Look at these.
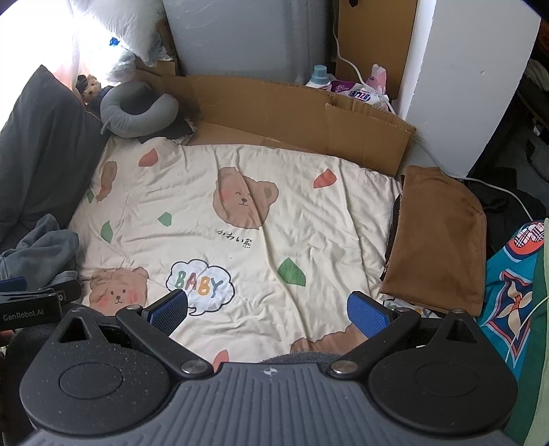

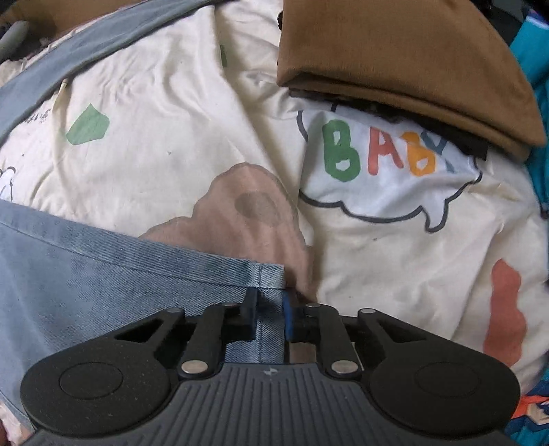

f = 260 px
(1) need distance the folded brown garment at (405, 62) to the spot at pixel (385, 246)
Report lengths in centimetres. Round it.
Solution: approx. 14 centimeters
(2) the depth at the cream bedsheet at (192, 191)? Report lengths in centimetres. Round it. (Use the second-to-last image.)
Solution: approx. 75 centimeters
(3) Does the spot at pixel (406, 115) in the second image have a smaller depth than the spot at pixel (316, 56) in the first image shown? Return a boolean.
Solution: true
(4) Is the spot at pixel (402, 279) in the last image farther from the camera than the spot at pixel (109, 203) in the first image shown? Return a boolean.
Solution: false
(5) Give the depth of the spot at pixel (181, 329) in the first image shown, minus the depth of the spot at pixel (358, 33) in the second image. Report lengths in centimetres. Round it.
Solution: 42 centimeters
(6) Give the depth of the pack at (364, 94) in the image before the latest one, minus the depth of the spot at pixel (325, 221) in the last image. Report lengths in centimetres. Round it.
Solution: 44 centimeters
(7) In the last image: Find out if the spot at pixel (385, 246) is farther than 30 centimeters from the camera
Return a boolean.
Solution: false
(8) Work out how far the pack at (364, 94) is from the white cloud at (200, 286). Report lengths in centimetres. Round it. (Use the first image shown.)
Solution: approx. 68 centimeters
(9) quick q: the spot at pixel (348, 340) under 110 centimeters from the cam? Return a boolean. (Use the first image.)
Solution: true
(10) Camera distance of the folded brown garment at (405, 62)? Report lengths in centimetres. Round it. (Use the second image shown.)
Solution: approx. 14 centimeters
